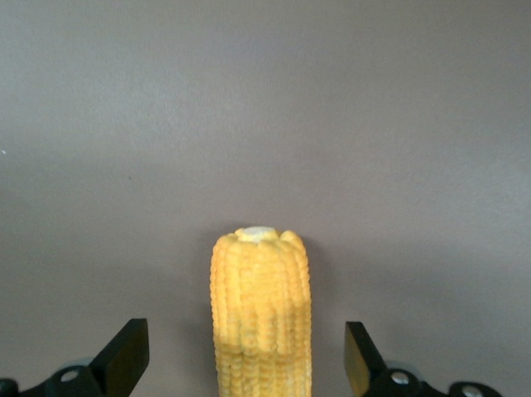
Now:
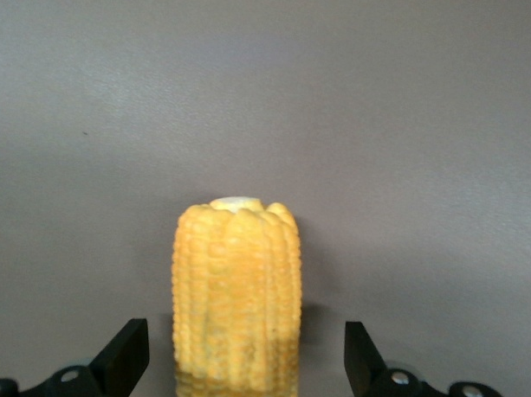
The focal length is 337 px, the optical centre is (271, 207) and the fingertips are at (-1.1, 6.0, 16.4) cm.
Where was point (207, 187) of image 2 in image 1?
[231, 216]
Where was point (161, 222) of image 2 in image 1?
[196, 246]
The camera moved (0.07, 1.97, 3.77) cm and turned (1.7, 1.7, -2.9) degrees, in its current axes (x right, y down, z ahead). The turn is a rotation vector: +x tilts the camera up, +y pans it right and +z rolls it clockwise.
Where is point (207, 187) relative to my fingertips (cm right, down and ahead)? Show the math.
Match in image 1: (231, 216)
Lens distortion: small
With the camera's turn undone = (231, 216) rotated by (-1.7, -1.7, 2.9) degrees = (220, 224)
Parallax in y = 224 - 187 = 37 px
Pixels from centre = 224 - 207 = 17 px
Depth = (focal length * move down - pixels from centre * move ahead) / parallax = (337 * 1.97 - 17 * 3.77) / 37 = (663.89 - 64.09) / 37 = 599.8 / 37 = 16.2 cm
Right of the camera = (x - centre x) * depth / focal length = (207 - 271) * 16.2 / 337 = -3.1 cm
Down from the camera = (y - centre y) * depth / focal length = (187 - 207) * 16.2 / 337 = -1.0 cm
From the fingertips = (right, down, depth) - fingertips = (-3.1, -1.0, 16.2) - (-1.1, 6.0, 16.4) = (-2.0, -7.0, -0.2) cm
Between the fingers? no
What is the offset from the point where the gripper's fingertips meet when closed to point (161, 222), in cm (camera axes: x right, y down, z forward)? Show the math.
Match in image 1: (196, 246)
Lens distortion: small
With the camera's turn undone = (196, 246) rotated by (-1.7, -1.7, 2.9) degrees = (183, 252)
Parallax in y = 252 - 222 = 30 px
Pixels from centre = 252 - 207 = 45 px
Depth = (focal length * move down - pixels from centre * move ahead) / parallax = (337 * 1.97 - 45 * 3.77) / 30 = (663.89 - 169.65) / 30 = 494.24 / 30 = 16.5 cm
Right of the camera = (x - centre x) * depth / focal length = (161 - 271) * 16.5 / 337 = -5.4 cm
Down from the camera = (y - centre y) * depth / focal length = (222 - 207) * 16.5 / 337 = 0.7 cm
From the fingertips = (right, down, depth) - fingertips = (-5.4, 0.7, 16.5) - (-1.1, 6.0, 16.4) = (-4.3, -5.3, 0.1) cm
Between the fingers? no
